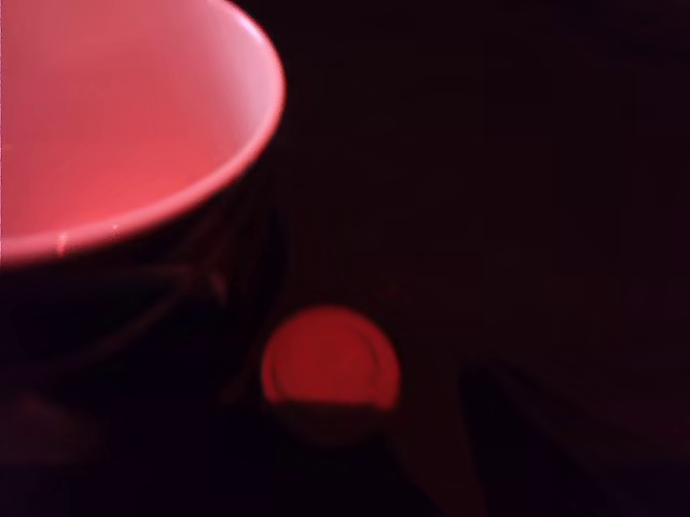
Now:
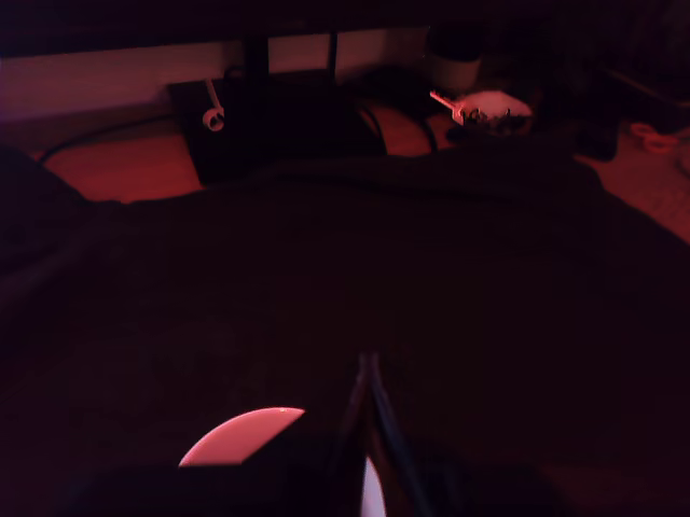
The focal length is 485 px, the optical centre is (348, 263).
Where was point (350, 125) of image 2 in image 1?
out of view
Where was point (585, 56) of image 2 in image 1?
out of view
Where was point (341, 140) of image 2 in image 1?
out of view
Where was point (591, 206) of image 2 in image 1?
out of view
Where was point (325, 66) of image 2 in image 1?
out of view
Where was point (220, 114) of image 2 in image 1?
out of view
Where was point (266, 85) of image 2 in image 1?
out of view
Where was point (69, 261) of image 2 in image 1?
out of view
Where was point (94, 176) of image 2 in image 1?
out of view
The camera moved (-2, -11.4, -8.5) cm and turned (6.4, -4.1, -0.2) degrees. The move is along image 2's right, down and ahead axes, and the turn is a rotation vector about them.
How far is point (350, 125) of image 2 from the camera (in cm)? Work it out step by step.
Match in image 1: out of view, so can't triangulate
Depth ≈ 50.3 cm
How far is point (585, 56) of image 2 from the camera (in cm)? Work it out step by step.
Match in image 1: out of view, so can't triangulate
Depth ≈ 55.3 cm
